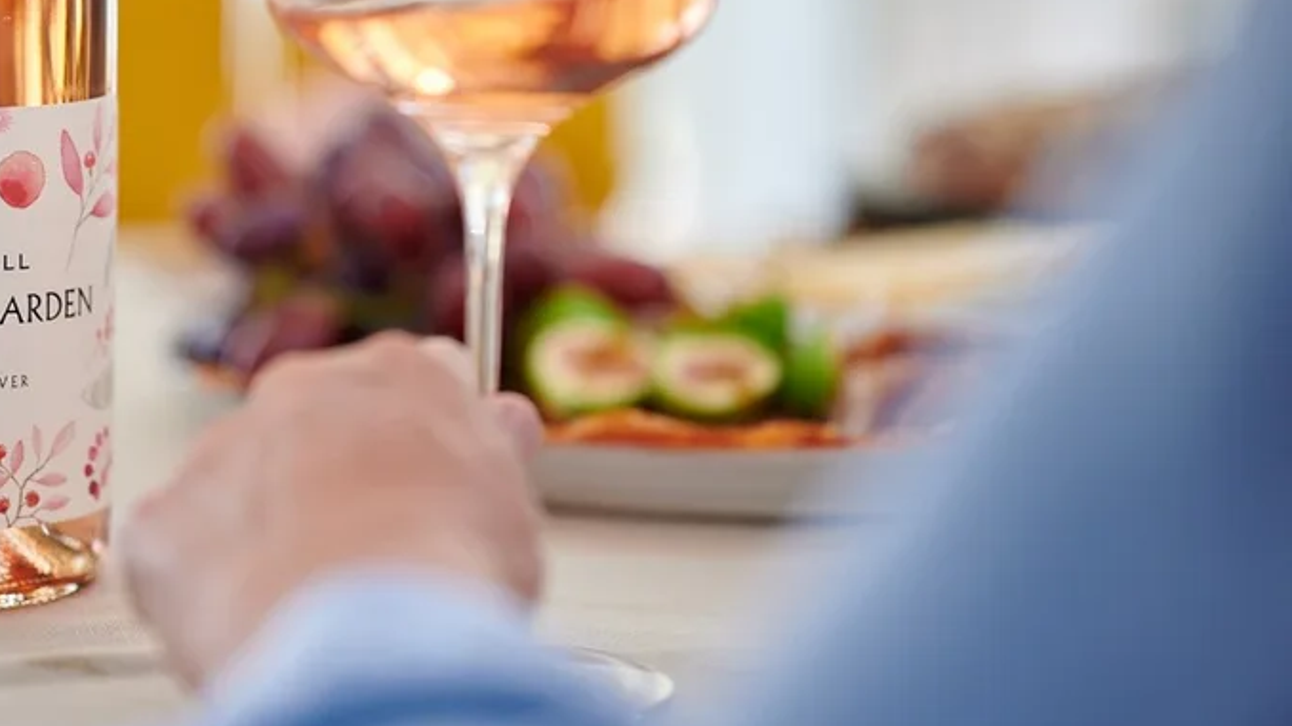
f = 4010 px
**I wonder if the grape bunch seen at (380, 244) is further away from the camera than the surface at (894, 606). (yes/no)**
yes

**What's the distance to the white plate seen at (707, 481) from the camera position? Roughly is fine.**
109 cm

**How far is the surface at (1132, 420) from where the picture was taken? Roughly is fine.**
67 cm

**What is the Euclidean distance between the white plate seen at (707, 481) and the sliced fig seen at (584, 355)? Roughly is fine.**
7 cm

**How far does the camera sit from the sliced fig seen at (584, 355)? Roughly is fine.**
115 cm

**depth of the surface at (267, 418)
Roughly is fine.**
85 cm

